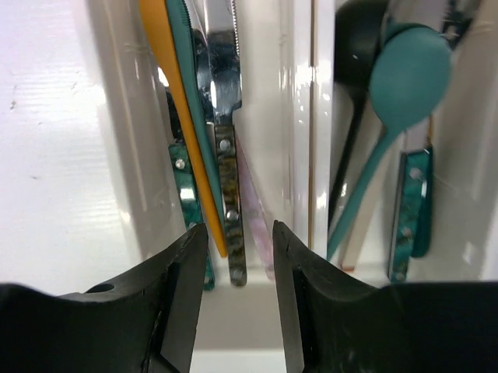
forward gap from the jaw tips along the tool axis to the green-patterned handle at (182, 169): 5.7 cm
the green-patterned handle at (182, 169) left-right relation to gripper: Left
